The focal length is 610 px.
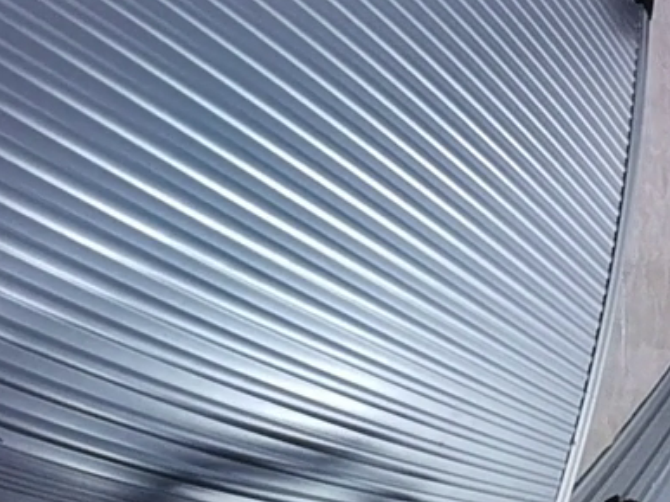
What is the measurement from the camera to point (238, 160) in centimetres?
8.8

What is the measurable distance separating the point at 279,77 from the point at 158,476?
0.204 ft

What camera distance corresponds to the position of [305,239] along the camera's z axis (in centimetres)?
9.6

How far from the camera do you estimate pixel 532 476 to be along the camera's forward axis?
13.6cm

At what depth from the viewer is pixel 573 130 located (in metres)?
0.150

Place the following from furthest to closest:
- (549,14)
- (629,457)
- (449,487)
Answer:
(629,457), (549,14), (449,487)

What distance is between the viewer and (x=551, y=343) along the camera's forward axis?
14.1 centimetres

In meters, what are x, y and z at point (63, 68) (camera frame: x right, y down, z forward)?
(-0.035, -0.024, 0.071)

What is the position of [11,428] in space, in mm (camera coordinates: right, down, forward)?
(-40, 22, 66)

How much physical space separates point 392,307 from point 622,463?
28.6cm

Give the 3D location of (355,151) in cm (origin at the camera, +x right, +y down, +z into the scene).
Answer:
(0.4, -1.7, 10.3)

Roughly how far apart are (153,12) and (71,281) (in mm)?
39

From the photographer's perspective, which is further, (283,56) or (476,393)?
(476,393)

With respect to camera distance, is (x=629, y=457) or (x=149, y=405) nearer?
(x=149, y=405)

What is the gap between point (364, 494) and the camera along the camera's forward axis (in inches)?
4.01

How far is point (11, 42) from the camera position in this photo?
67 millimetres

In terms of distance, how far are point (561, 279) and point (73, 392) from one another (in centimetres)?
11.6

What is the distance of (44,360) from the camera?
0.226 ft

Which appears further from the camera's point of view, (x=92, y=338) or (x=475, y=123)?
(x=475, y=123)

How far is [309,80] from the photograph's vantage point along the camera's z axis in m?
0.097

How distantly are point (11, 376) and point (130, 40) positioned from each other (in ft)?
0.154

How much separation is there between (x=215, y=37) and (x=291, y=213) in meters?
0.029

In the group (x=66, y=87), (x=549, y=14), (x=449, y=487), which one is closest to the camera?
(x=66, y=87)
